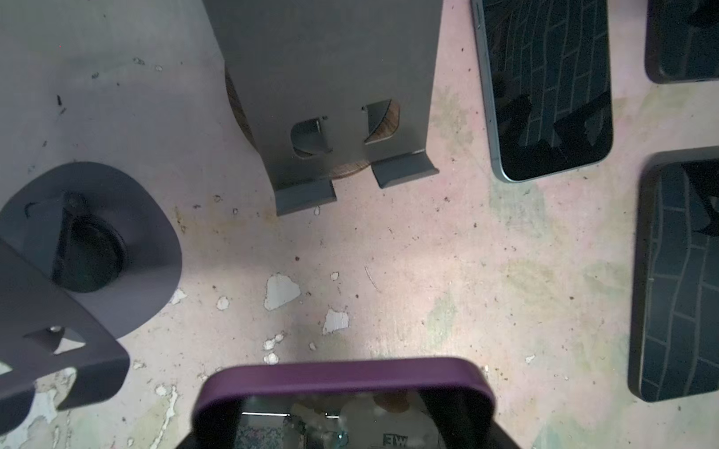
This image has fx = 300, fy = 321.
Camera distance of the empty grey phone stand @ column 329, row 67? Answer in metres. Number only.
0.10

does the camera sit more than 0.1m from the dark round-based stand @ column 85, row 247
yes

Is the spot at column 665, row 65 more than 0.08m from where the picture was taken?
yes

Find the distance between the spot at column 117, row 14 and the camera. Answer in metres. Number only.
0.14

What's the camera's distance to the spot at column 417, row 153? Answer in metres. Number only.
0.13

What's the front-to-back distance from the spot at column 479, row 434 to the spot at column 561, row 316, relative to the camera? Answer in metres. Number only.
0.13

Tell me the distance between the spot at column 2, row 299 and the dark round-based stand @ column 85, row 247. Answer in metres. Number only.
0.08

